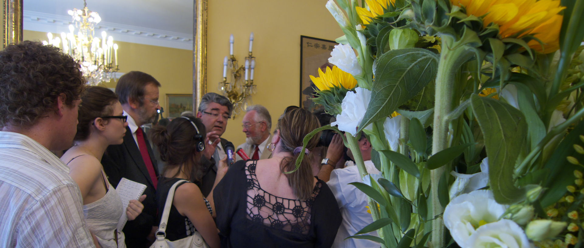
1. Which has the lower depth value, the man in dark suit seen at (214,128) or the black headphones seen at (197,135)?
the black headphones
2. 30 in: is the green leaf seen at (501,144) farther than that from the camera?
no
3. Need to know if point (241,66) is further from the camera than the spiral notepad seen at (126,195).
yes
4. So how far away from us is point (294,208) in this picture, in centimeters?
approx. 137 cm
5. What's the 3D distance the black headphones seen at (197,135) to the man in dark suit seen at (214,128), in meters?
approx. 0.61 m
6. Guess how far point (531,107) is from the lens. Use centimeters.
approx. 56 cm
